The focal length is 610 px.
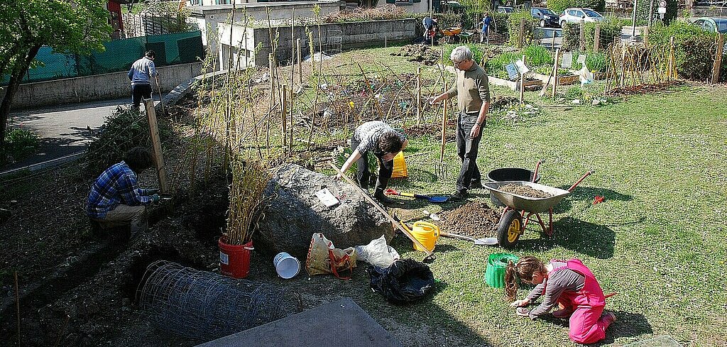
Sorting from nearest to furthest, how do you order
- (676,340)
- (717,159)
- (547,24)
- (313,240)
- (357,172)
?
1. (676,340)
2. (313,240)
3. (357,172)
4. (717,159)
5. (547,24)

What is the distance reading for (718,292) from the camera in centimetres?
516

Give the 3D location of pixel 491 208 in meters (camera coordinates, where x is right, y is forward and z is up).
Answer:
(1.47, 6.96, -0.40)

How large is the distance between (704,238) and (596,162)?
106 inches

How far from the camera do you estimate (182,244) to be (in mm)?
5961

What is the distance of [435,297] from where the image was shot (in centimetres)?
522

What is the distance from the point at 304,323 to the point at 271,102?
541 cm

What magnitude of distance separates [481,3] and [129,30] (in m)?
19.7

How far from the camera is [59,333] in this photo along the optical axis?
4605mm

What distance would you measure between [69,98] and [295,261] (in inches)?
560

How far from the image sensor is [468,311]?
4.98m

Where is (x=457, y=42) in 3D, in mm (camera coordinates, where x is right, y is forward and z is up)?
(3716, 23969, 5188)

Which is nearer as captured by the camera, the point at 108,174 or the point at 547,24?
the point at 108,174

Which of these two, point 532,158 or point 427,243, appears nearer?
point 427,243

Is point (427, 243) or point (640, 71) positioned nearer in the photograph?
point (427, 243)

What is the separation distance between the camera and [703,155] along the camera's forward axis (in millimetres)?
9102

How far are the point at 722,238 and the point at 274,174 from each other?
183 inches

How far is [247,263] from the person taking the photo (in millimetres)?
5551

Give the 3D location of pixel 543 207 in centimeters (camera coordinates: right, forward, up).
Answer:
(172, 579, -32)

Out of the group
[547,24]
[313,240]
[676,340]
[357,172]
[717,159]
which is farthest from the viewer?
[547,24]

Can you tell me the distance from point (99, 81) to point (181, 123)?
8.20 m

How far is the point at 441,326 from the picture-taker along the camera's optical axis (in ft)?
15.7

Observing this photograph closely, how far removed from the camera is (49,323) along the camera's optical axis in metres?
4.76
